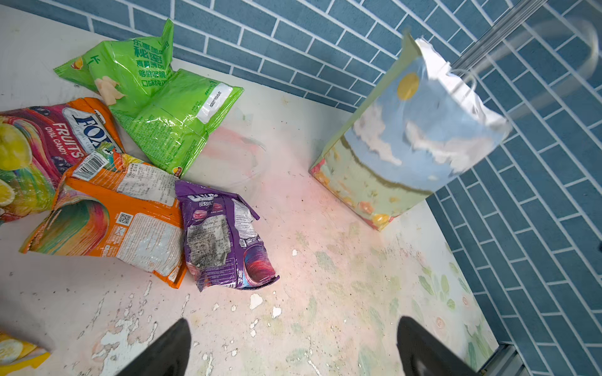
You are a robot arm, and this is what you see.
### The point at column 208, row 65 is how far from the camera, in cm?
roughly 46.7 cm

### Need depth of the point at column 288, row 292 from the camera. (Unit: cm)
roughly 33.2 cm

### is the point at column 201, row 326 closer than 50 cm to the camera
yes

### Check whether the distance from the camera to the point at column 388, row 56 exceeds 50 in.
no

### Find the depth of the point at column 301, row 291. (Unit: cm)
roughly 34.4 cm

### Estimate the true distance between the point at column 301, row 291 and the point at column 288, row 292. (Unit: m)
roughly 0.023 m

